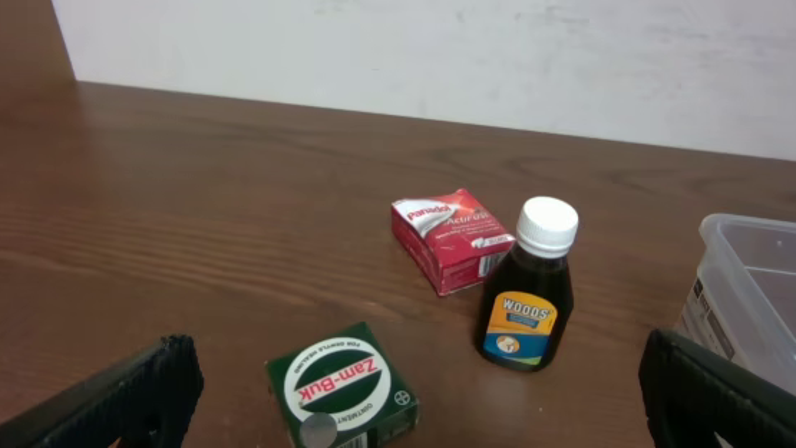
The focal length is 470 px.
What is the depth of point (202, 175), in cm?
46.2
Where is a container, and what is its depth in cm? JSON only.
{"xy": [776, 328], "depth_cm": 19.9}
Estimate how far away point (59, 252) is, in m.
0.35
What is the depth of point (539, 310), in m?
0.26
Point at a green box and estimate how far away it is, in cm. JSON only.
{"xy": [343, 395], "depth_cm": 24.0}
